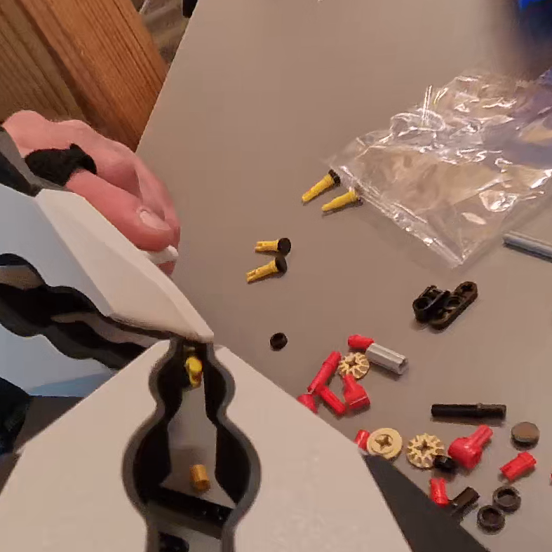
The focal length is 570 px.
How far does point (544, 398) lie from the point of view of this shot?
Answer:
Approximately 0.20 meters
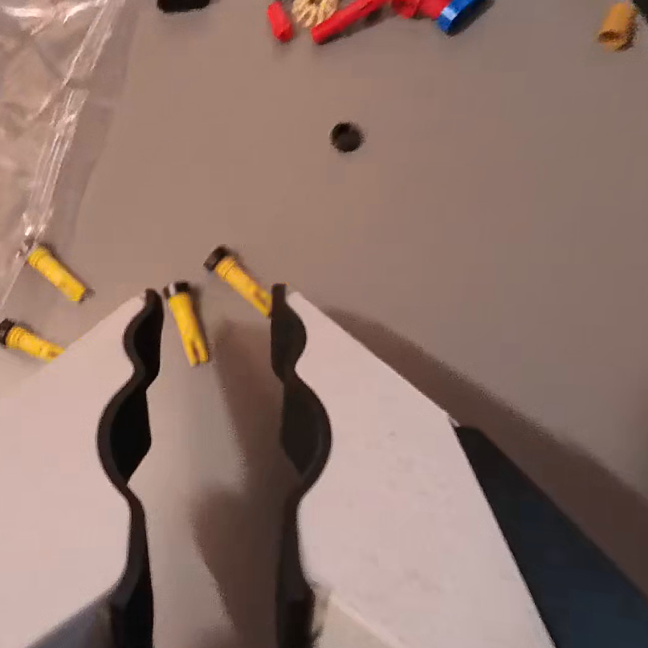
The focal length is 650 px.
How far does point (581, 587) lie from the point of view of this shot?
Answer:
Approximately 0.08 meters
